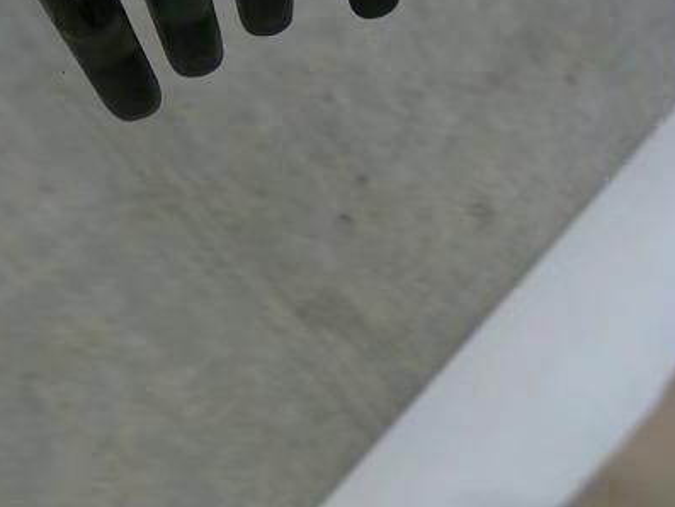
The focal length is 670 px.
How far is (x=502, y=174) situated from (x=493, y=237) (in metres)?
0.07

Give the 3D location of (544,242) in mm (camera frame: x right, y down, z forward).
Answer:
(202, -11, 635)

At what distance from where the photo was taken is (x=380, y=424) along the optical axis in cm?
53.9

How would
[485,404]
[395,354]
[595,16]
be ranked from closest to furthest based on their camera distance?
[485,404] → [395,354] → [595,16]

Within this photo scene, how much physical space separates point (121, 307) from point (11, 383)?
0.09 m

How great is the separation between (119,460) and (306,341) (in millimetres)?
160

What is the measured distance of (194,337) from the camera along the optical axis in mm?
509

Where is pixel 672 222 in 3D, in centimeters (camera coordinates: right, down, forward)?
(25.4, -2.4, 48.7)

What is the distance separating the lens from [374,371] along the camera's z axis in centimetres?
54.9

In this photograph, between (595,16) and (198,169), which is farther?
(595,16)

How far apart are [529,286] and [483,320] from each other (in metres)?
0.05

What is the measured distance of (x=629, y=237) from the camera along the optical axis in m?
0.52

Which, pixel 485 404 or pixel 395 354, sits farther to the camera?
pixel 395 354

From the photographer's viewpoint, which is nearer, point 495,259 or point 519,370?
point 519,370

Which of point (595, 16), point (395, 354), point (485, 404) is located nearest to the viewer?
point (485, 404)

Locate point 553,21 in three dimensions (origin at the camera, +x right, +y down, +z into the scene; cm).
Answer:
(23.4, -25.1, 70.7)

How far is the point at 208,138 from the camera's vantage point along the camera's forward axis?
54.9 cm

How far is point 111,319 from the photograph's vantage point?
1.616ft

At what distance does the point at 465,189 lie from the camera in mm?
619

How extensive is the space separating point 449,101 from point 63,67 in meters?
0.33

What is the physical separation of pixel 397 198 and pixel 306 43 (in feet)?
0.52

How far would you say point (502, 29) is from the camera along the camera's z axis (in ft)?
2.23

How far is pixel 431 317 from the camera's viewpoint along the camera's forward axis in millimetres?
577
